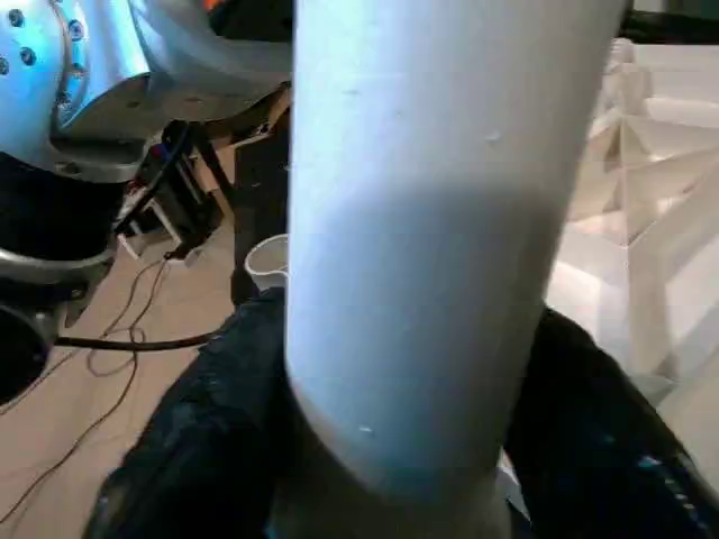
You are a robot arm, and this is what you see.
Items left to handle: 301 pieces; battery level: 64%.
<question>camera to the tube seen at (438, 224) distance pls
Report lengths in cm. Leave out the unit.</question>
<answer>5.3</answer>
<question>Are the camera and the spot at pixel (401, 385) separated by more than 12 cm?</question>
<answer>no</answer>
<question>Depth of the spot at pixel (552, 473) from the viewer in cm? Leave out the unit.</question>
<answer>6.8</answer>
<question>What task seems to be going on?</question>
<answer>A robot gripper seems to be grasping or holding a pale cylindrical object.</answer>
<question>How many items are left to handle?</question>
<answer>There are 301 pieces left to handle.</answer>
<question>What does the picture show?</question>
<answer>A close view of a pale cylinder between two dark gripper fingers, with part of a robot arm, cables on the floor and a white lattice-like structure around it.</answer>
